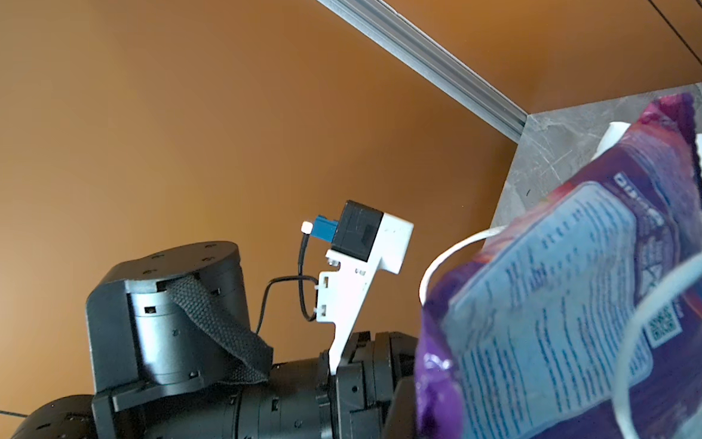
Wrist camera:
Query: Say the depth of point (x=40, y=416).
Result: 258 mm
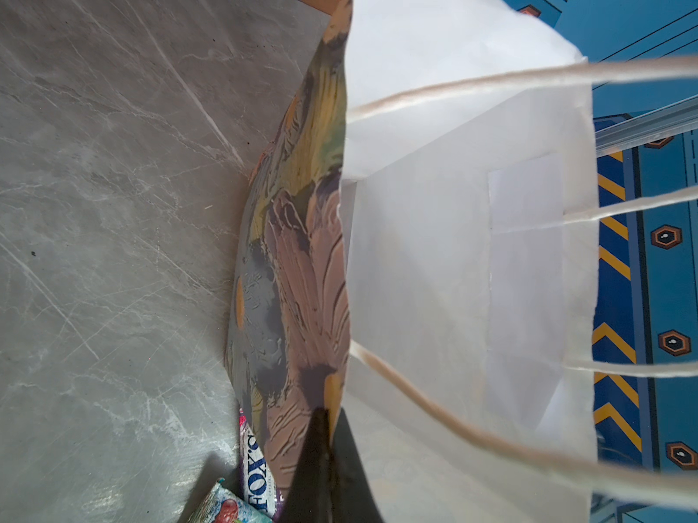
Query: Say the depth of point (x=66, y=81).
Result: 249 mm
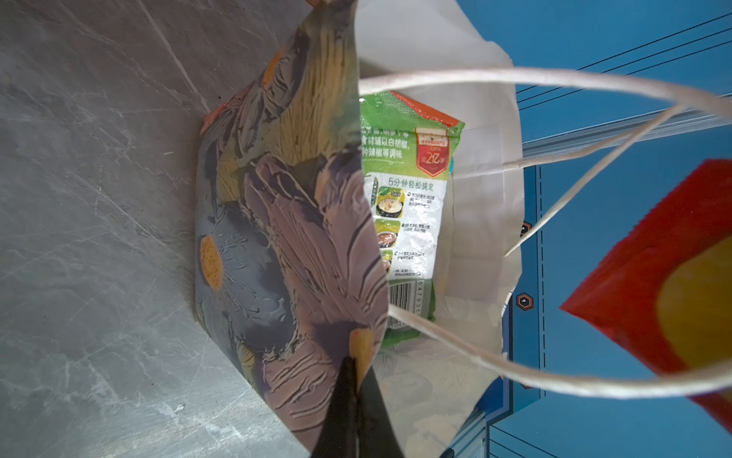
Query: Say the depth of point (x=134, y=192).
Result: 239 mm
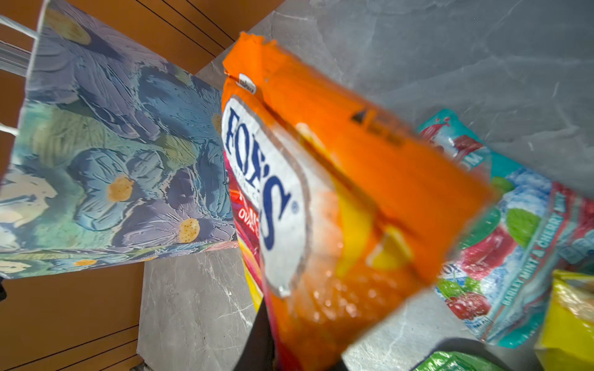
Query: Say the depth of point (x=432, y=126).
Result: 206 mm
